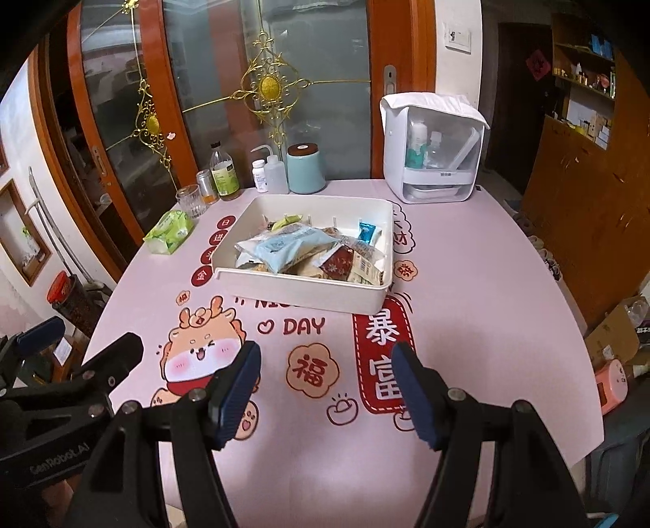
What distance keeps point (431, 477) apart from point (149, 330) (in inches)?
21.82

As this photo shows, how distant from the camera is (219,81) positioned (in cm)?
50.9

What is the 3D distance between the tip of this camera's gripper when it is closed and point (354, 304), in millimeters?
259

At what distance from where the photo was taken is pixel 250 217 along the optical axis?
0.52 meters

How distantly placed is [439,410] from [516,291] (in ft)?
1.66

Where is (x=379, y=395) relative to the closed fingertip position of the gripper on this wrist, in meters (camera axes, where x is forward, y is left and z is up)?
(0.189, -0.075, -0.127)

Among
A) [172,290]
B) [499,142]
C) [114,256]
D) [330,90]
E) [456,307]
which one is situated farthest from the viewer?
[499,142]

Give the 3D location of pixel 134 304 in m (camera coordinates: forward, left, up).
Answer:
(0.459, 0.451, -0.059)

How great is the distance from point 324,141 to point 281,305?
544 millimetres

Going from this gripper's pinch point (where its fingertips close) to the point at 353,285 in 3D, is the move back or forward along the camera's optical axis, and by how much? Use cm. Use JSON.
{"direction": "forward", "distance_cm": 21.8}

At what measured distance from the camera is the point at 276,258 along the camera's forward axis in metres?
0.38

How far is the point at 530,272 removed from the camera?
17.20 inches

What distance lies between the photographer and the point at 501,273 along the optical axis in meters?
0.45

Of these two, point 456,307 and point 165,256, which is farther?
point 165,256

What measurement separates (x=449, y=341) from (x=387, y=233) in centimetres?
24.1

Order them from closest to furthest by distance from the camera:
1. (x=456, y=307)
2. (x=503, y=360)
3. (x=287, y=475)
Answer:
(x=287, y=475)
(x=503, y=360)
(x=456, y=307)

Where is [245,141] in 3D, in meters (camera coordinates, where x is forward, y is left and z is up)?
(0.676, 0.255, 0.439)

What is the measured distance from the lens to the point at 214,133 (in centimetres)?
63.9

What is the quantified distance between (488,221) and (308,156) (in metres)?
0.53

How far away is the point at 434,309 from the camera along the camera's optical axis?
1.331ft

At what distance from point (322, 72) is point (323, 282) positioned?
60.6 cm

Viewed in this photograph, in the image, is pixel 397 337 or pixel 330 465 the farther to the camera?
pixel 397 337

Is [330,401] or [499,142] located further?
[499,142]

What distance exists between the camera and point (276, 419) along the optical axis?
30.3cm

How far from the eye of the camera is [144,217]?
35.07 inches

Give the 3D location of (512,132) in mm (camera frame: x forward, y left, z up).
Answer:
(1885, -2177, 1720)

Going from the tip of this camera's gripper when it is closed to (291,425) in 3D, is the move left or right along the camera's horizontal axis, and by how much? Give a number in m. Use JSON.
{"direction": "left", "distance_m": 0.048}
